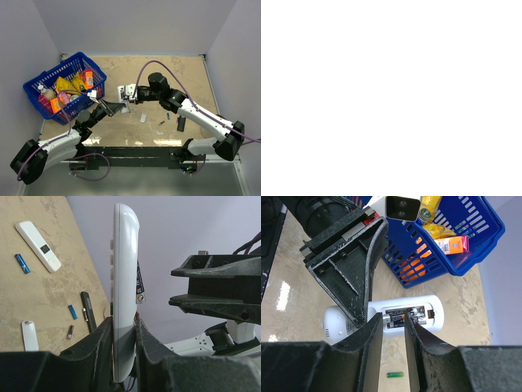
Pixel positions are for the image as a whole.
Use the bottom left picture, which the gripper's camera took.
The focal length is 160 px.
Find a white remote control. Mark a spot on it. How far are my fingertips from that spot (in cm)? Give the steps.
Where the fingertips would meet: at (124, 321), depth ≈ 14.8 cm
White remote control: at (124, 257), depth ≈ 10.9 cm
Ahead = object depth - fingertip depth = 10.9 - 14.8 = -3.9 cm
Right of the fingertips ≈ 0.2 cm
Down from the fingertips ≈ -5.0 cm
Straight-line distance = sqrt(ahead^2 + right^2 + down^2) = sqrt((-3.9)^2 + 0.2^2 + (-5.0)^2) = 6.3 cm
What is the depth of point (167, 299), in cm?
77.5
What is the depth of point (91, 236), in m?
0.789
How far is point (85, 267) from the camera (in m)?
0.663
